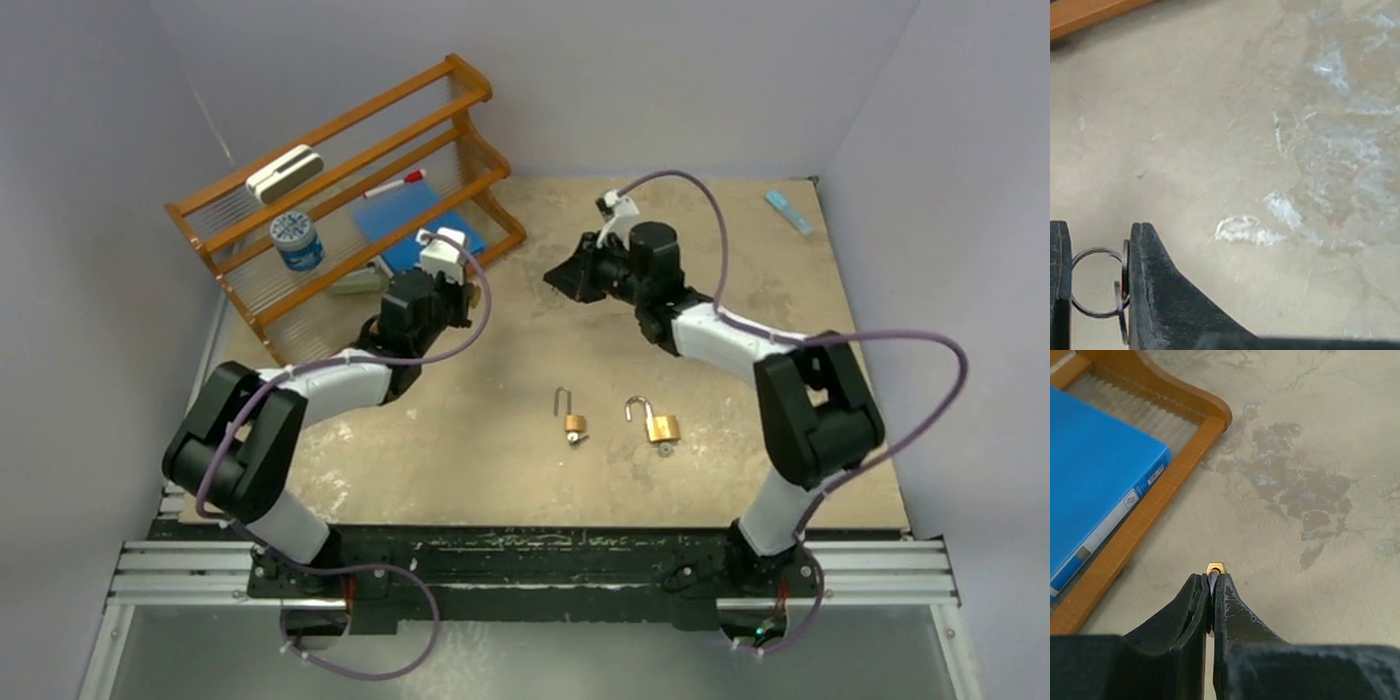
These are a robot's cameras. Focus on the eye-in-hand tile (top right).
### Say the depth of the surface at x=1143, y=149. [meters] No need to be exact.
0.31 meters

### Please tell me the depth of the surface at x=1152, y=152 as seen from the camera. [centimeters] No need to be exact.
31 centimeters

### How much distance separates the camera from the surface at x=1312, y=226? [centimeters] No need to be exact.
27 centimeters

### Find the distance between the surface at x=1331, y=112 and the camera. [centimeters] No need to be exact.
29 centimeters

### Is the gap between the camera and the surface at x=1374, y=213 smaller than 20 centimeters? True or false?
false

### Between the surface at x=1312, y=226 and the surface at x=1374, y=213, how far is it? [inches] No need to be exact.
1 inch

